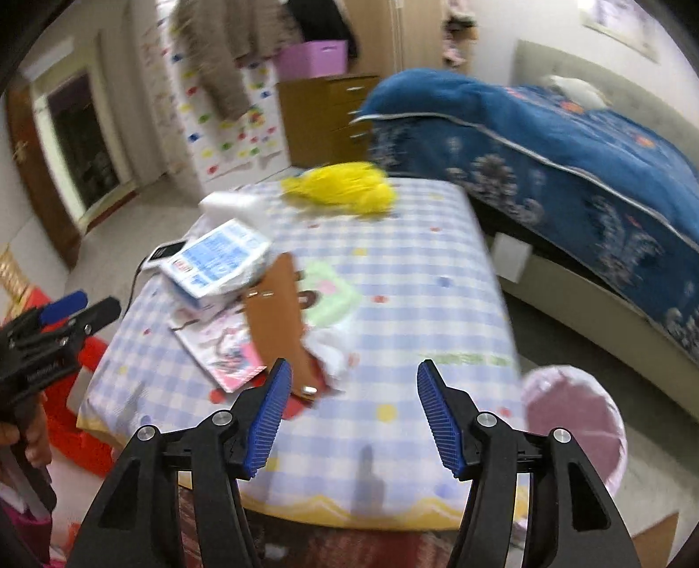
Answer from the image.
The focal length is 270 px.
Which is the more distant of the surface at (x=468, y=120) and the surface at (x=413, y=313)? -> the surface at (x=468, y=120)
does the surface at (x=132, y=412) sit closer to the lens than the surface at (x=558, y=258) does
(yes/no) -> yes
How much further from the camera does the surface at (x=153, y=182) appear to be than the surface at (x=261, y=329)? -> about 203.1cm
